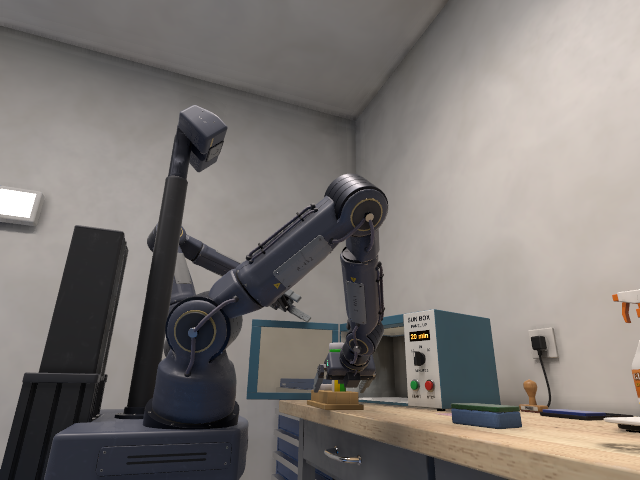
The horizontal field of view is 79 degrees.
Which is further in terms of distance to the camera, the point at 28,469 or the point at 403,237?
the point at 403,237

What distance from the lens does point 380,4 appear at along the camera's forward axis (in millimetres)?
1906

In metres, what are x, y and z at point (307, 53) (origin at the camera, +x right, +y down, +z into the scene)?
(-0.071, -1.053, 2.200)

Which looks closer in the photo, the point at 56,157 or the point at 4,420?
the point at 4,420

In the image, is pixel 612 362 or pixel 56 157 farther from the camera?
pixel 56 157

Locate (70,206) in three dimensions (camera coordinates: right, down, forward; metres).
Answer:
(-1.225, -0.164, 1.912)

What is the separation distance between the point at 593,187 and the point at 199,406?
1.137m

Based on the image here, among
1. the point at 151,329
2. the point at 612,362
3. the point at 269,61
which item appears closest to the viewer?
the point at 151,329

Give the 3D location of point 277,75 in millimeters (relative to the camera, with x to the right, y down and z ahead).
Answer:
(-258, -998, 2364)

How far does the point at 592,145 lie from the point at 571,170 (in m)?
0.084

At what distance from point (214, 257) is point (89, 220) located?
107.3 cm

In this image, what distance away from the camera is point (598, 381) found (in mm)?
1001

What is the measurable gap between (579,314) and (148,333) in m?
1.102

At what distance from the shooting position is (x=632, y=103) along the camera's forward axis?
3.340 feet

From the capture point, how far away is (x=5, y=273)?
1731mm

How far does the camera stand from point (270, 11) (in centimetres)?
195.3

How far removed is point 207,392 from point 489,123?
1394 mm

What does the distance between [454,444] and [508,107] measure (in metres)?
1.273

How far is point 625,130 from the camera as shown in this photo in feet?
3.363

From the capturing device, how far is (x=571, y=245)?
1121 mm

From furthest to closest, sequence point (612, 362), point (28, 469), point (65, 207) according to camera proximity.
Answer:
point (65, 207) → point (612, 362) → point (28, 469)

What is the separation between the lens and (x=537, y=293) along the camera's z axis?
120.3 centimetres

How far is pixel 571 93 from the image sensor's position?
118.9 centimetres
